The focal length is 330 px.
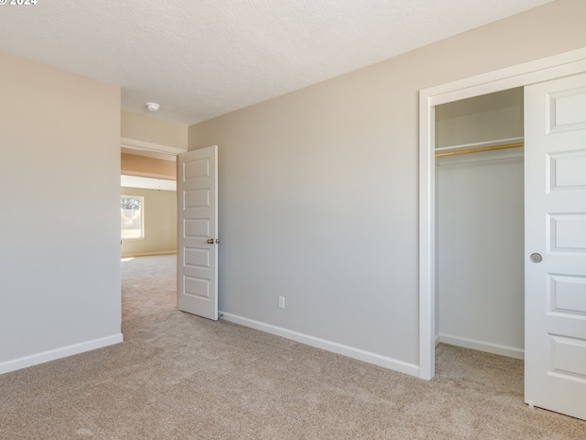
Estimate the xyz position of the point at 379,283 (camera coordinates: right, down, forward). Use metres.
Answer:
(0.73, 0.54, 2.78)

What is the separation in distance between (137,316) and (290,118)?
309 centimetres

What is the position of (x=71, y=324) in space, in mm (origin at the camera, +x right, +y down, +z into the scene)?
(-2014, 947, 3026)

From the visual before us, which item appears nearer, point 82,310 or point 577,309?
point 577,309

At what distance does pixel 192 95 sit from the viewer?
137 inches

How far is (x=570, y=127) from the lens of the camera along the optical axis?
6.37 ft

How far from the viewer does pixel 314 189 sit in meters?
3.22

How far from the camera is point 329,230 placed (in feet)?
10.2

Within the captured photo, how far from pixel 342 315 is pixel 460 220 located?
4.86 ft

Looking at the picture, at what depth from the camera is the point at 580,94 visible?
1.92m

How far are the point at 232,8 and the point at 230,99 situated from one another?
1578mm

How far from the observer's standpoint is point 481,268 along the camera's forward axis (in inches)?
122

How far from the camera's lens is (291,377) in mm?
2557

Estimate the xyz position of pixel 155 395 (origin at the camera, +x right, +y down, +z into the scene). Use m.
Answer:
(-0.95, 1.21, 2.29)

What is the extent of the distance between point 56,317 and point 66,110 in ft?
6.08

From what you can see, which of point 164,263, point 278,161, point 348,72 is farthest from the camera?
point 164,263

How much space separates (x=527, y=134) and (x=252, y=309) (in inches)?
120

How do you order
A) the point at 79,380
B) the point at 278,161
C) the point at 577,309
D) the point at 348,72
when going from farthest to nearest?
the point at 278,161
the point at 348,72
the point at 79,380
the point at 577,309

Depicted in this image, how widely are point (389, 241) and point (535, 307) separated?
41.3 inches

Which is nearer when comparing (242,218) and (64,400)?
(64,400)

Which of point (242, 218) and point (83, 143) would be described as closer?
point (83, 143)

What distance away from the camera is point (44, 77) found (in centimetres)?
286

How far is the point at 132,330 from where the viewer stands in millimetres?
3700
